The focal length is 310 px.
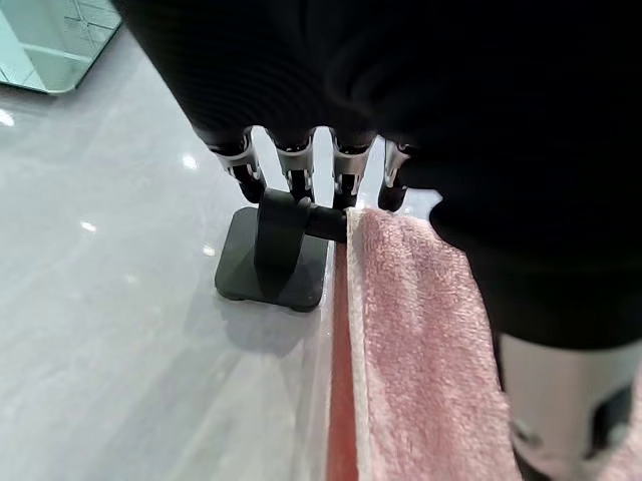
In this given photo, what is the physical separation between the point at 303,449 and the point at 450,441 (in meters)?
0.087

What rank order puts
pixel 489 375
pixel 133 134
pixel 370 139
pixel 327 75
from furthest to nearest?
pixel 133 134, pixel 489 375, pixel 370 139, pixel 327 75

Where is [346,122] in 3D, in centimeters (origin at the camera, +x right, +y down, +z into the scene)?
(0.5, -4.0, 9.3)

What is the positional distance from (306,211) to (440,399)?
128 millimetres

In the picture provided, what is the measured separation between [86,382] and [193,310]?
0.068m

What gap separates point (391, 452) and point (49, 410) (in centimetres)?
18.6

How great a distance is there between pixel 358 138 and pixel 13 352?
0.223m

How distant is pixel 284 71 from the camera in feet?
0.225

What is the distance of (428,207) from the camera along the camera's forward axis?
0.293 metres

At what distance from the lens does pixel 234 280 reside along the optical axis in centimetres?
21.4

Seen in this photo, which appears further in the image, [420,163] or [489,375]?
[489,375]

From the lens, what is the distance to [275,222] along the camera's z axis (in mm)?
177

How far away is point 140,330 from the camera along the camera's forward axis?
19.8 cm

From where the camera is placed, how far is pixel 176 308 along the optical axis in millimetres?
208

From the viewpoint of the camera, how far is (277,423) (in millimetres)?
196

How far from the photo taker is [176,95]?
0.273 feet

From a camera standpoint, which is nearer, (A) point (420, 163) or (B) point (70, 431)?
(A) point (420, 163)

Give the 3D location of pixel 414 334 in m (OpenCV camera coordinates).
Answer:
(0.052, 0.046, 0.189)

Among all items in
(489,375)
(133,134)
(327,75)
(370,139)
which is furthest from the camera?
(133,134)

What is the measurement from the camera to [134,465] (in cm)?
17.2

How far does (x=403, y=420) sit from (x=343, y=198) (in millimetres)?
126

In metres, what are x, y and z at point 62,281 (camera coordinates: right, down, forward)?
(-0.168, 0.014, 0.199)

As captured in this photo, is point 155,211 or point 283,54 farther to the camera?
point 155,211
